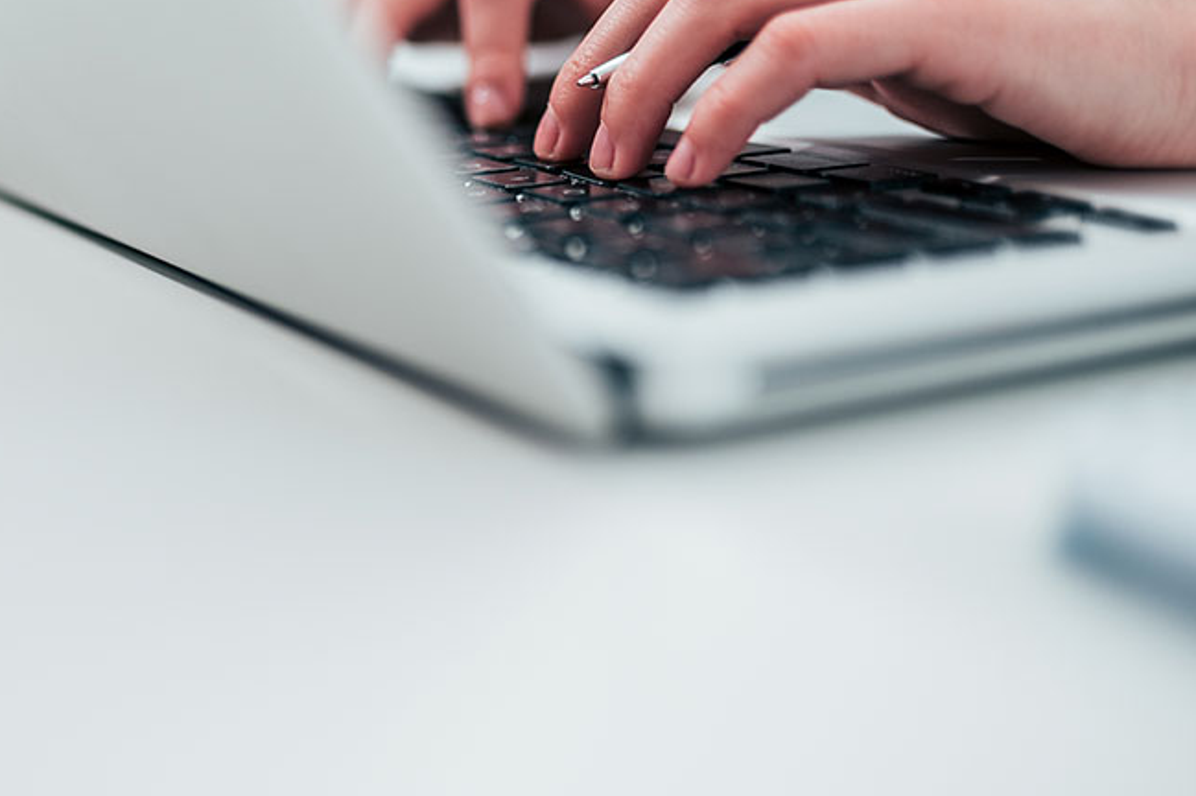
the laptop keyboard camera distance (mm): 384
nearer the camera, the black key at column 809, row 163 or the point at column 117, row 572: point at column 117, row 572
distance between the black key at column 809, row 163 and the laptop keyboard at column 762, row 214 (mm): 66
